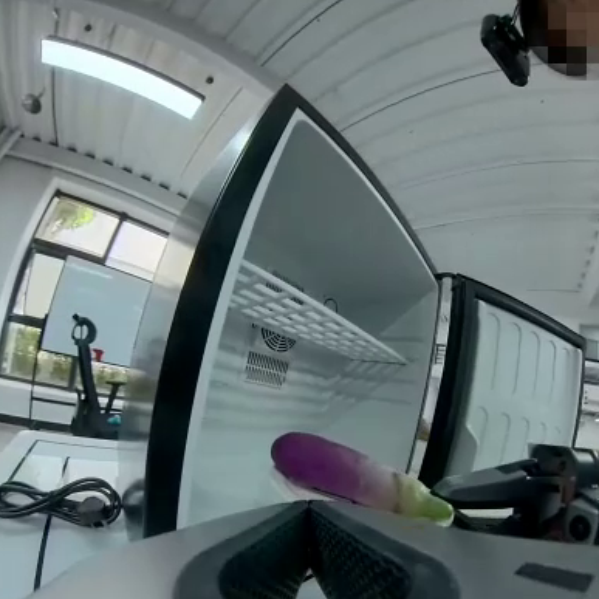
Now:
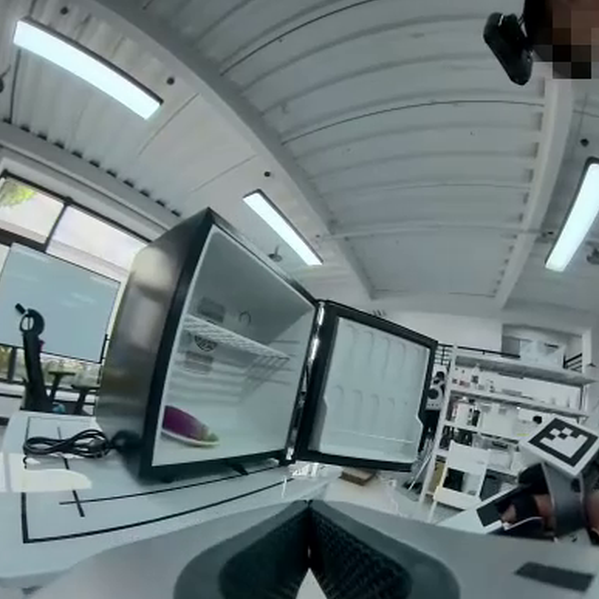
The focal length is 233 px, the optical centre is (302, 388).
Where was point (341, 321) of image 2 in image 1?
[482, 307]
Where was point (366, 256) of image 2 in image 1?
[436, 252]
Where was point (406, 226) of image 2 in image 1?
[481, 214]
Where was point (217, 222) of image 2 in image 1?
[307, 105]
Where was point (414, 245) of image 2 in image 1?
[490, 236]
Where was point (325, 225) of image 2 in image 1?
hidden
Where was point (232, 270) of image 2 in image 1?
[326, 211]
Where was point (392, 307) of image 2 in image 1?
hidden
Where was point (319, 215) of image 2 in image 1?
hidden
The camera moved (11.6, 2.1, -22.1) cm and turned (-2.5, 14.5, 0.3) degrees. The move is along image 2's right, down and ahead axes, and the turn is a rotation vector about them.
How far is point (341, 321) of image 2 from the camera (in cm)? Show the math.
Same point in image 1: (482, 307)
Lens distortion: too large to triangulate
Estimated depth ≈ 63.7 cm
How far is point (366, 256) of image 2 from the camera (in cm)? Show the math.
Same point in image 1: (436, 252)
Lens distortion: too large to triangulate
Estimated depth ≈ 276.8 cm
